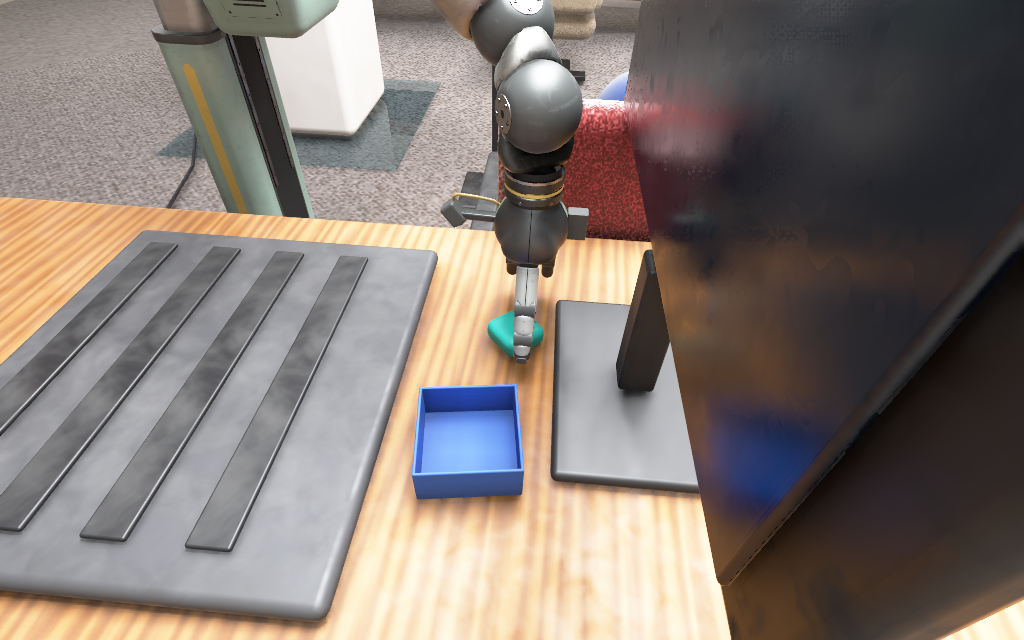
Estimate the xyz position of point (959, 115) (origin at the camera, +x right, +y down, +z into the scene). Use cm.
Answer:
(10.2, -4.6, 11.7)

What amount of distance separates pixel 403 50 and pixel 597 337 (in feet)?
12.746

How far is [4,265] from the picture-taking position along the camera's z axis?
71.6cm

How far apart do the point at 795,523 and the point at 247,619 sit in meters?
0.416

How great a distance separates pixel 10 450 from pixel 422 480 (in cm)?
39.5

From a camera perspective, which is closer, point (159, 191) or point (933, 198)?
point (933, 198)

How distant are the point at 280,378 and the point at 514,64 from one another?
39.1 cm

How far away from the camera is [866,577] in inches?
5.92

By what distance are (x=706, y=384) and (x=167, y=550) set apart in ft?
1.456

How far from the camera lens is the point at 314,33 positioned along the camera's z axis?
2.343 metres

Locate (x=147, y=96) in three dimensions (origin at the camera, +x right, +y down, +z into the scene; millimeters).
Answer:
(-2176, -1334, 3067)

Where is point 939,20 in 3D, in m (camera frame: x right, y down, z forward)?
(0.104, -0.073, 0.125)

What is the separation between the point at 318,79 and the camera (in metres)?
2.484

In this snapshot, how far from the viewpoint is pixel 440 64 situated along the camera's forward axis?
11.858 feet

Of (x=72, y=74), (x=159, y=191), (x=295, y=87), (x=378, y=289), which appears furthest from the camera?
(x=72, y=74)

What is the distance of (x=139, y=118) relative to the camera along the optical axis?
2.843 metres

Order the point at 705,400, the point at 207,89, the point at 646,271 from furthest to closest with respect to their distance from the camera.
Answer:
the point at 207,89, the point at 646,271, the point at 705,400

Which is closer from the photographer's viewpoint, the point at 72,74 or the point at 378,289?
the point at 378,289

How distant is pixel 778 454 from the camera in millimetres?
188

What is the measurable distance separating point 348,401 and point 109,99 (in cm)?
359.0

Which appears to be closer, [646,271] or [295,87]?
[646,271]

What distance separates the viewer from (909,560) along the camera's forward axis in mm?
135

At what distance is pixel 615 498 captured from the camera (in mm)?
490
